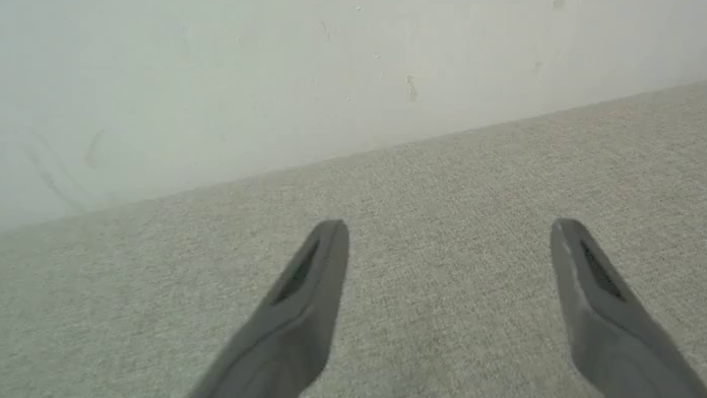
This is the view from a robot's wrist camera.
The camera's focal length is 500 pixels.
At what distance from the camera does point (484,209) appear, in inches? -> About 8.6 inches.
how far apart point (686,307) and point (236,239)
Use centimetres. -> Around 20.4 centimetres.
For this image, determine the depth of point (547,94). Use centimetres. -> Estimated at 40.3 centimetres.
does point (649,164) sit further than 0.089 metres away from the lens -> Yep.
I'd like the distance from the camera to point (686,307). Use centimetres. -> I'd estimate 13.7 centimetres.
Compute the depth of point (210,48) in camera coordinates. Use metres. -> It's about 0.361 metres away.
